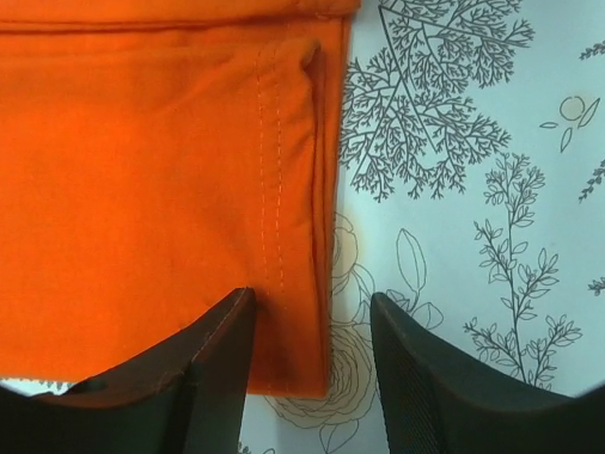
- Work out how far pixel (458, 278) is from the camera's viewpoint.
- 0.148 meters
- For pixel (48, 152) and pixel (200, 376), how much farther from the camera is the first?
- 0.080 meters
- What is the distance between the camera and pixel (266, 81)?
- 0.145 meters
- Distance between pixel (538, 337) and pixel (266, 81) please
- 0.117 meters
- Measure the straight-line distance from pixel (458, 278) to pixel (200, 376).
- 0.095 meters
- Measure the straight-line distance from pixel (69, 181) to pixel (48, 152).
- 0.012 meters
